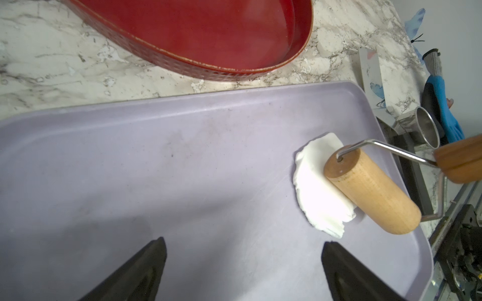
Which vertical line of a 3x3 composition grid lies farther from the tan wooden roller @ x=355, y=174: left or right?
left

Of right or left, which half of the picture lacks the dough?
left

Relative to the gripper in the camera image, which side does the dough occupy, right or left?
right

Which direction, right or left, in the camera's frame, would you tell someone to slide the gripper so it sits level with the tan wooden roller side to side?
right

